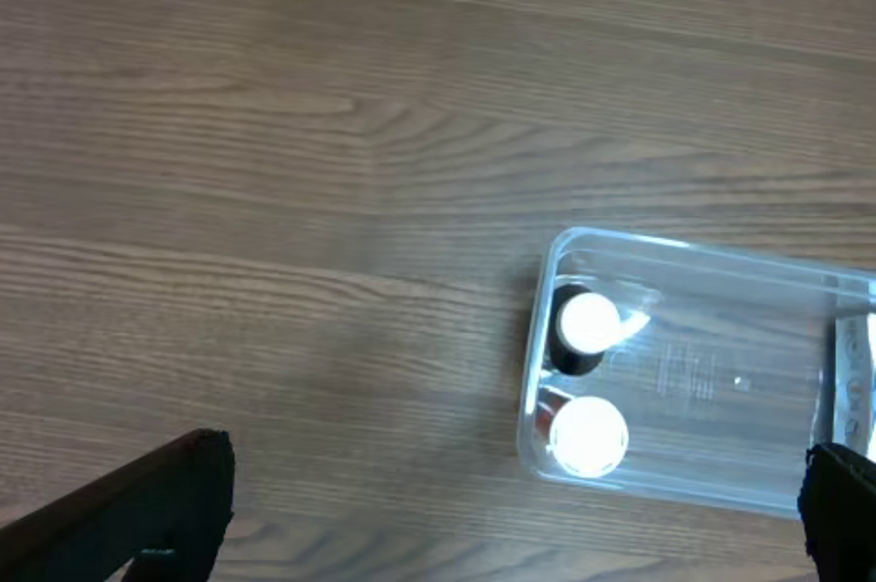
Q1. how far till the fingertips are even with the container seen at (710, 374)
A rough figure will do.
A1. ~0.26 metres.

Q2. how far till the fingertips are even with the white cap seen at (589, 427)
A rough figure will do.
A2. ~0.13 metres.

Q3. is it lined up with the white cap seen at (589, 427) within 0.05 metres or not
Return a boolean.
A3. False

